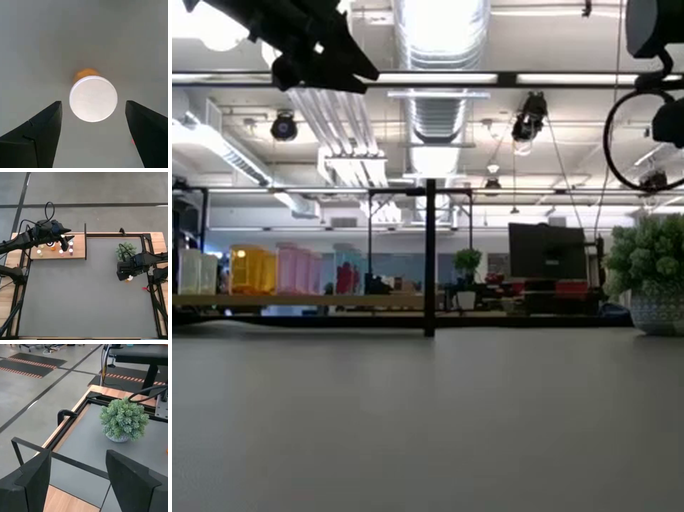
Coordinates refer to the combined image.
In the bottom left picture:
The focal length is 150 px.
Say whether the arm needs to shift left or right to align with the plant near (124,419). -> I'm going with right.
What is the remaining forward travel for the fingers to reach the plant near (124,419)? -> 12.6 in along the approach axis.
